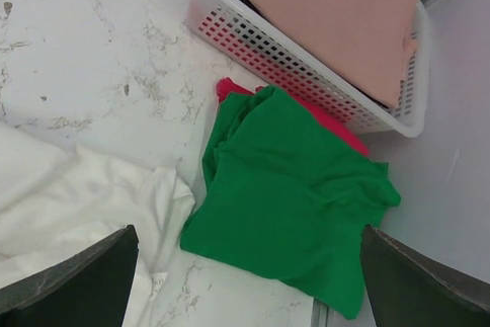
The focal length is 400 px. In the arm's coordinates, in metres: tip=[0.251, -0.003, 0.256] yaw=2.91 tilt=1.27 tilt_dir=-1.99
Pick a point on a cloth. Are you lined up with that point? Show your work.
Cloth: at (293, 196)
Going straight down, the gripper lands at: (105, 290)
Offset right in the image ≈ 0.169 m
Offset up in the image ≈ 0.098 m
Image right, in the arm's axes = (cos(yaw), sin(yaw)) = (cos(2.91), sin(2.91)) = (-0.973, 0.230)
Image up, in the arm's axes = (-sin(yaw), cos(yaw)) = (-0.230, -0.973)
Move = offset right × image right + offset up × image up = 0.169 × (-0.973, 0.230) + 0.098 × (-0.230, -0.973) = (-0.187, -0.056) m
New position = tip + move = (0.251, -0.003) + (-0.187, -0.056) = (0.064, -0.059) m
Distance to move = √((-0.187)² + (-0.056)²) = 0.195 m
Lined up (within 0.02 m)? 0.195 ≥ 0.02, so no
